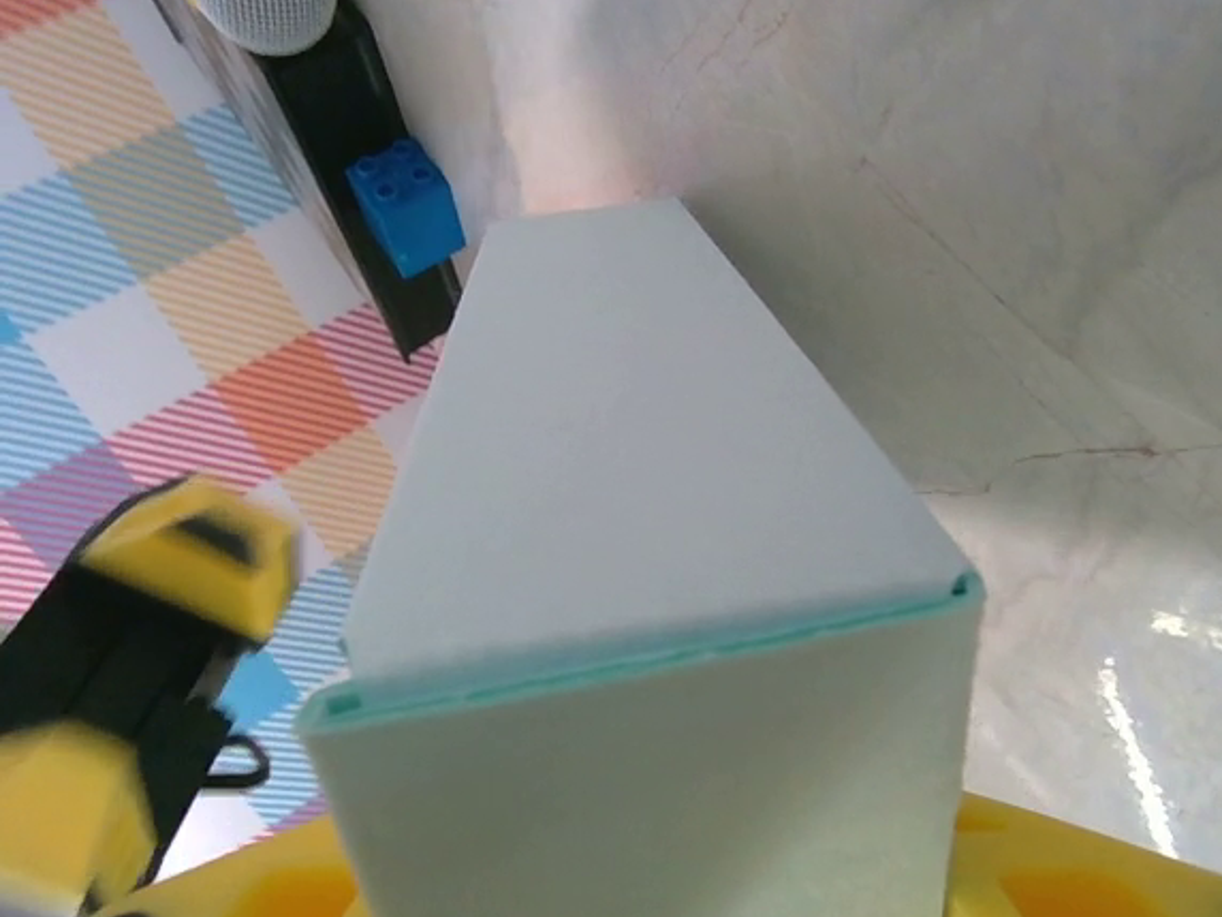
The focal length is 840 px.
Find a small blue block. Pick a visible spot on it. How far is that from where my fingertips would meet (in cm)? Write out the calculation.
Where the fingertips would meet: at (687, 819), depth ≈ 9.3 cm
Small blue block: at (404, 201), depth ≈ 33.7 cm
Ahead = object depth - fingertip depth = 33.7 - 9.3 = 24.4 cm
Right of the fingertips ≈ -11.0 cm
Down from the fingertips ≈ -15.6 cm
Straight-line distance = √(ahead² + right² + down²) = √(24.4² + (-11.0)² + (-15.6)²) = 31.0 cm
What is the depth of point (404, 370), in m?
0.72
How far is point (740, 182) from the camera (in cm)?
15.9
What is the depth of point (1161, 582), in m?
0.12
